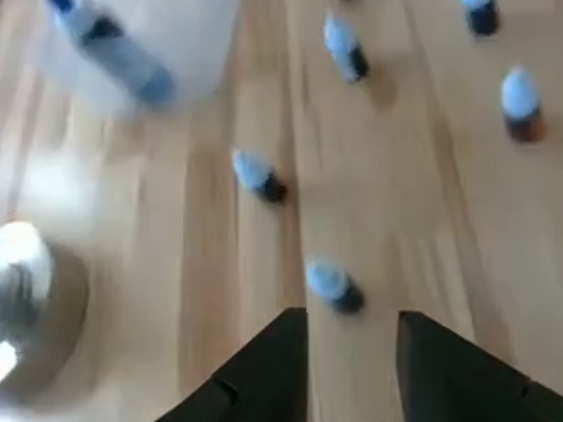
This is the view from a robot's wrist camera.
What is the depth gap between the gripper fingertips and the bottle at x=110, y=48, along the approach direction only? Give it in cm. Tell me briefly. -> 36.6 cm.
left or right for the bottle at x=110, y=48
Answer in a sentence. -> It's left for the bottle at x=110, y=48.
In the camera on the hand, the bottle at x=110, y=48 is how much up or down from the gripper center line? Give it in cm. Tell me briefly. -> Roughly 5.1 cm up.
